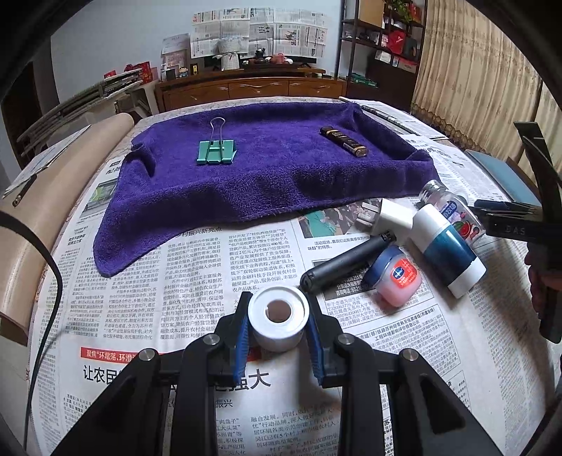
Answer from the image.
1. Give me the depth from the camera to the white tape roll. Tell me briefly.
0.102m or so.
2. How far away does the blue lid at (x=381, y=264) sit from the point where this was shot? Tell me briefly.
Depth: 0.125m.
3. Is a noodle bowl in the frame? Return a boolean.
False
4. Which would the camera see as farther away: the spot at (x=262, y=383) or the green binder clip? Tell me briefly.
The green binder clip, by depth.
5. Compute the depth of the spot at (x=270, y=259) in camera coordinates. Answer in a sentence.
It's roughly 0.149m from the lens.
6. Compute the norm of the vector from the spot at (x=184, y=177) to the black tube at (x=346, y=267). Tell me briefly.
About 0.182m.
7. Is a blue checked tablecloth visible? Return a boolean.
False
